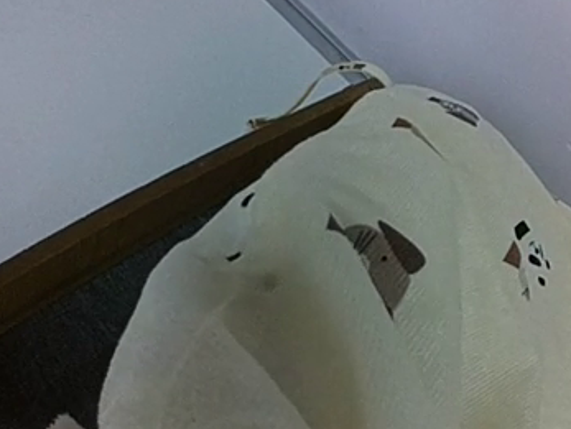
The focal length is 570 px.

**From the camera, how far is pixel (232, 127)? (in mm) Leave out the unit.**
449

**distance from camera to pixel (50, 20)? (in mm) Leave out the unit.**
441

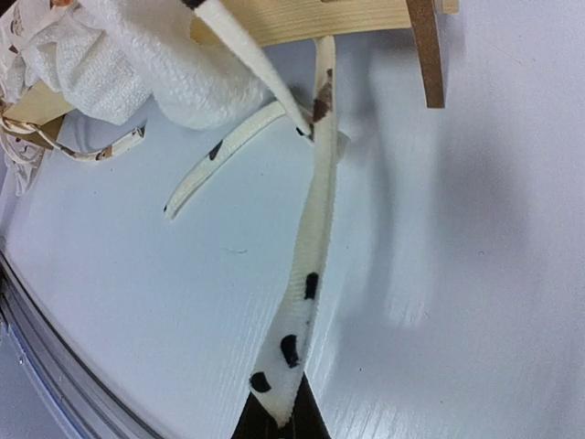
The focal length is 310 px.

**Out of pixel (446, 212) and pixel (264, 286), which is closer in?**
pixel (446, 212)

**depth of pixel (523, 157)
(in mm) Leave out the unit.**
118

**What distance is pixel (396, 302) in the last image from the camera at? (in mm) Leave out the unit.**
134

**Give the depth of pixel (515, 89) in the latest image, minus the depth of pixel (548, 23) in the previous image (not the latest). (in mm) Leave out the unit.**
-292

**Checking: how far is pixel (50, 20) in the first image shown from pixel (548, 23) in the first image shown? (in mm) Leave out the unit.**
420

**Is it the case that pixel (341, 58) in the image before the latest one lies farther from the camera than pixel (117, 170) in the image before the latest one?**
Yes

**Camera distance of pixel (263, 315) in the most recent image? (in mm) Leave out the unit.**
163

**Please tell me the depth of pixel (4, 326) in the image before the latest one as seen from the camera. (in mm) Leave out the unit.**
235

